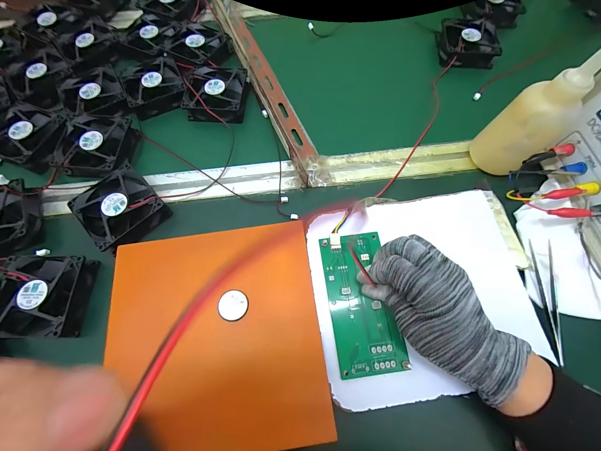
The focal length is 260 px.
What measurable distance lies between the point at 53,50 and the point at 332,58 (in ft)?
1.511

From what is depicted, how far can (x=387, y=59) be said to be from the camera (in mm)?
525

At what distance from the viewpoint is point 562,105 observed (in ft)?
0.808

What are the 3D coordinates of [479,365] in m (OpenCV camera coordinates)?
(0.135, 0.106, 0.198)

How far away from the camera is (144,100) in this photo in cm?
36.3

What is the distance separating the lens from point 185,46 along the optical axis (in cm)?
40.6

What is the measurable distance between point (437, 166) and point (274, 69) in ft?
1.187

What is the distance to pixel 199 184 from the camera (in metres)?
0.332

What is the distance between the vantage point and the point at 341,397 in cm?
23.6

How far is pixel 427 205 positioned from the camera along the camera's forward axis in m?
0.305

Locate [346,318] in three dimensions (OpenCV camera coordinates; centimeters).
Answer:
(4.5, 9.2, 25.8)

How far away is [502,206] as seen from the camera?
1.020 ft

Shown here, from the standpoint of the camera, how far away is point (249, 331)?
251 mm

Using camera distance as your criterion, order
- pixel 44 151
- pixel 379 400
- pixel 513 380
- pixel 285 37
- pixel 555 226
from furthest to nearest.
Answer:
pixel 285 37, pixel 44 151, pixel 555 226, pixel 379 400, pixel 513 380

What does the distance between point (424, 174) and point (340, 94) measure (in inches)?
12.47

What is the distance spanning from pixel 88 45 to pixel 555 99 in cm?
60.4

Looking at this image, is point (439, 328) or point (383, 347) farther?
point (383, 347)

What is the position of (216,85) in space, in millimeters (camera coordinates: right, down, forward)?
(-118, -196, 368)

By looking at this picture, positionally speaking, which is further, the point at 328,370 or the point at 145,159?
the point at 145,159

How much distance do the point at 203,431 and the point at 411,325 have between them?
0.625 ft

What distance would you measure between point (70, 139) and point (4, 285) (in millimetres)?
184

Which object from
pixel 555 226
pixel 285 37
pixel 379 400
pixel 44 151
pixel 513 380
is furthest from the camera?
pixel 285 37
